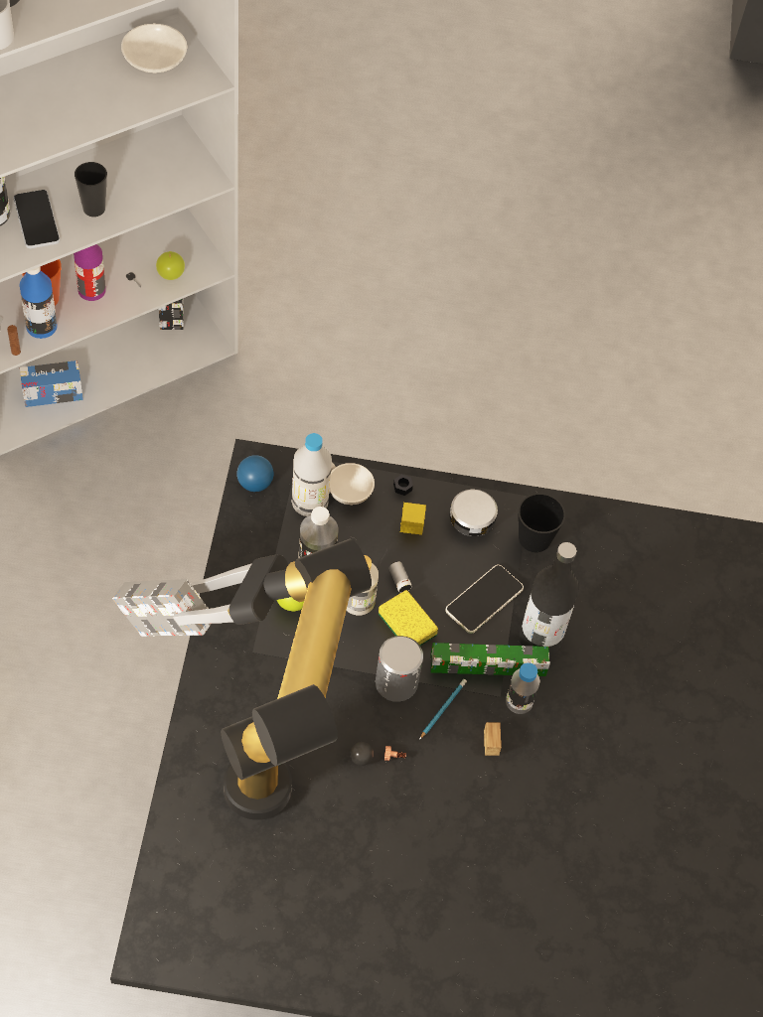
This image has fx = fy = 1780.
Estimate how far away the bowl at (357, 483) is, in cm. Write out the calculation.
True size ≈ 8.0 cm
Endpoints: (330, 483), (374, 483)
Size in pixels = 374 - 330 = 44 px
Distance = focal length × true size / size in pixels = 1780 × 8.0 / 44 = 323.6 cm
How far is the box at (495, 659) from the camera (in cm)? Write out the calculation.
True size ≈ 20.4 cm
Endpoints: (430, 657), (548, 661)
Size in pixels = √((548 - 430)² + (661 - 657)²) = 118 px
Distance = focal length × true size / size in pixels = 1780 × 20.4 / 118 = 307.7 cm
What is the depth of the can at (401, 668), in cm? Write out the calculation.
True size ≈ 7.0 cm
Endpoints: (378, 665), (419, 672)
Size in pixels = √((419 - 378)² + (672 - 665)²) = 42 px
Distance = focal length × true size / size in pixels = 1780 × 7.0 / 42 = 296.7 cm
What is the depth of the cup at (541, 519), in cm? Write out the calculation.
True size ≈ 10.2 cm
Endpoints: (541, 494), (541, 550)
Size in pixels = 550 - 494 = 56 px
Distance = focal length × true size / size in pixels = 1780 × 10.2 / 56 = 324.2 cm
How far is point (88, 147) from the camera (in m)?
3.88
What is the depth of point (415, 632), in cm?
309.0
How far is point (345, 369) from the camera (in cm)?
435.6
